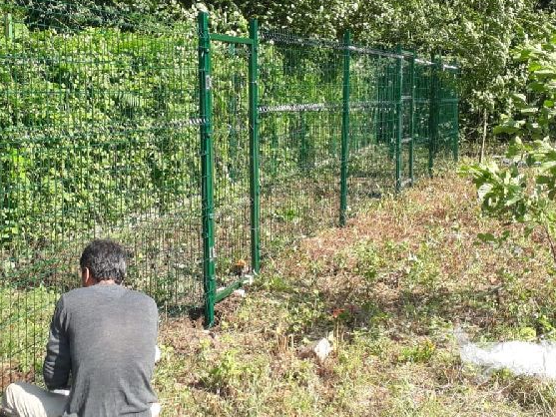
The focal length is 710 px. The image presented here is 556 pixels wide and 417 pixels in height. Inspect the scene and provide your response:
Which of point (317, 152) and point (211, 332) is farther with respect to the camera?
point (317, 152)

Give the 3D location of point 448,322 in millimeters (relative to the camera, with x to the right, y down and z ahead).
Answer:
(1141, 765, 5042)

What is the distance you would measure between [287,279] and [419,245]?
166 centimetres

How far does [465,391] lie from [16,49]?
3.01 metres

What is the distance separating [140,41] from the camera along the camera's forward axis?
4198 millimetres

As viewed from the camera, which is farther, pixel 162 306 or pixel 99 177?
pixel 162 306

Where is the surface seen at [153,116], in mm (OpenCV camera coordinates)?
(-785, -581, 4362)

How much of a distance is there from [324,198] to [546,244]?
2.11 metres

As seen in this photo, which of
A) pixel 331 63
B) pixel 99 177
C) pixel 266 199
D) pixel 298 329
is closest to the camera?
pixel 99 177

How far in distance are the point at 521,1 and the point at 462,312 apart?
8.39m

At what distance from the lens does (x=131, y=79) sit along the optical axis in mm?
4130

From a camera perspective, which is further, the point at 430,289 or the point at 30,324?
the point at 430,289

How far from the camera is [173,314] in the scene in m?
5.00

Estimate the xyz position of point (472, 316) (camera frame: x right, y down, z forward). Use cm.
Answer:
(134, 74, 519)

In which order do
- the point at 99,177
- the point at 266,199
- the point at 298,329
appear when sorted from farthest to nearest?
the point at 266,199
the point at 298,329
the point at 99,177

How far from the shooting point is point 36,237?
11.7ft

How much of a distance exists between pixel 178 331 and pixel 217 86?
180cm

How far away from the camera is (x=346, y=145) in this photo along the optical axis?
298 inches

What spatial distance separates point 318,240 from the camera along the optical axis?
7.04 metres

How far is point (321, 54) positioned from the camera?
272 inches

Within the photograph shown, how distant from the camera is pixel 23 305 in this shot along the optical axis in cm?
385

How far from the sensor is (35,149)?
351 centimetres

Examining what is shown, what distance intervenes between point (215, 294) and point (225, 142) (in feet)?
3.68
